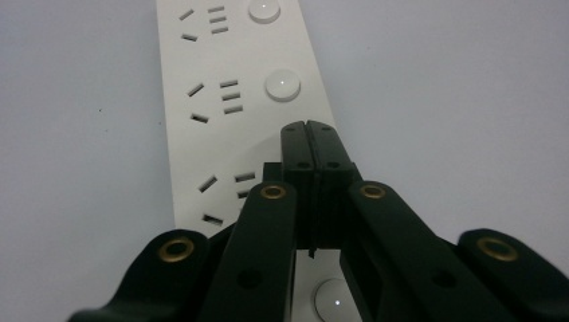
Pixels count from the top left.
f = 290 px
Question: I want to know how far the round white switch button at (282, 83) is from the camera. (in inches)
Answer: around 4.8 in

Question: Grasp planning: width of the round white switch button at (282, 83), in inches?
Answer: around 0.6 in

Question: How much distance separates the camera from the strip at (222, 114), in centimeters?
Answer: around 12.0 cm

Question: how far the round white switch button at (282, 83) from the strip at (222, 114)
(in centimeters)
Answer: around 2.8 cm

